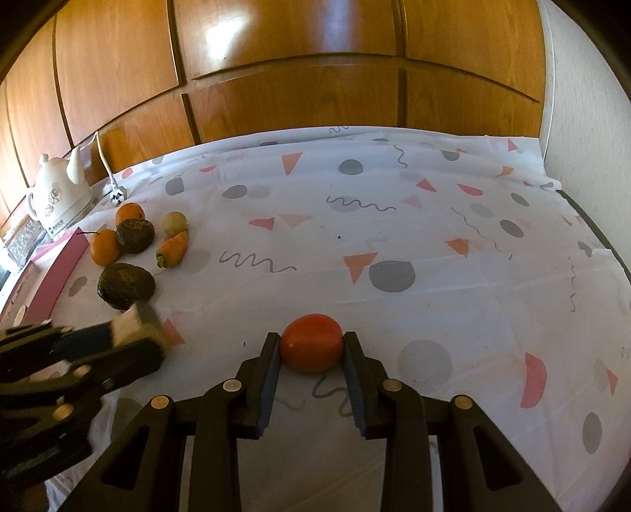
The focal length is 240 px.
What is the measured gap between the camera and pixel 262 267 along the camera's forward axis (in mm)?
171

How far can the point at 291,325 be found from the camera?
11.6 centimetres

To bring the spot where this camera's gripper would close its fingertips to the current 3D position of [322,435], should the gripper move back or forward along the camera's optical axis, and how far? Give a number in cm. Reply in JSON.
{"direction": "back", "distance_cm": 3.8}

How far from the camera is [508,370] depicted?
9.5 centimetres

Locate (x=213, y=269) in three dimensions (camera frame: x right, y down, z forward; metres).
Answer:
(-0.073, -0.004, 0.174)

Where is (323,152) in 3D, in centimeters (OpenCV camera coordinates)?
(1.5, -14.6, 26.3)

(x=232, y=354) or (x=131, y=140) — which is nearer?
(x=232, y=354)

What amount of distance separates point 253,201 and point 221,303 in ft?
0.44

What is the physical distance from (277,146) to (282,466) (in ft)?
1.29

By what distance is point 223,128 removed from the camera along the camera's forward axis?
369 mm

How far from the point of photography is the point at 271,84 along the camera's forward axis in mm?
316

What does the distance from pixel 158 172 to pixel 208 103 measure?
0.531ft

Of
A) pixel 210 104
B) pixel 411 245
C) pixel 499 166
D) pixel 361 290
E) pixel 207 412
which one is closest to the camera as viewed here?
pixel 207 412

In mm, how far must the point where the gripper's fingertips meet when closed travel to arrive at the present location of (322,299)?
27

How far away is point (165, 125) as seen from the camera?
34.7 cm

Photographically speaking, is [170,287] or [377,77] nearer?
[170,287]

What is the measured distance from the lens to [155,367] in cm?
10.3

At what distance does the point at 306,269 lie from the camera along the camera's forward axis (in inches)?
6.52

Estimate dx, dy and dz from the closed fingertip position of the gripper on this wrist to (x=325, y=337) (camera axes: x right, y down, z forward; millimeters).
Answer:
(6, -8, -21)

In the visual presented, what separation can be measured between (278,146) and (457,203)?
276 mm

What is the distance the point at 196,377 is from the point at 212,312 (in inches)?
1.78

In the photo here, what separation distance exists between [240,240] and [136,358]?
0.424 ft

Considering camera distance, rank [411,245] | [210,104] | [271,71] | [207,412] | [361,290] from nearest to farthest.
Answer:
[207,412] < [361,290] < [411,245] < [271,71] < [210,104]

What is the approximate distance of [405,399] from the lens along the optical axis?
68 millimetres

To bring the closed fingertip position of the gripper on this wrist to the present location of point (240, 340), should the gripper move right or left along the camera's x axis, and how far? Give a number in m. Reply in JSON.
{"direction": "left", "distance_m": 0.040}

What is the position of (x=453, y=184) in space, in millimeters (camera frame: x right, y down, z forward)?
(172, -108, 242)

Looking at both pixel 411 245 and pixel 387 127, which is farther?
pixel 387 127
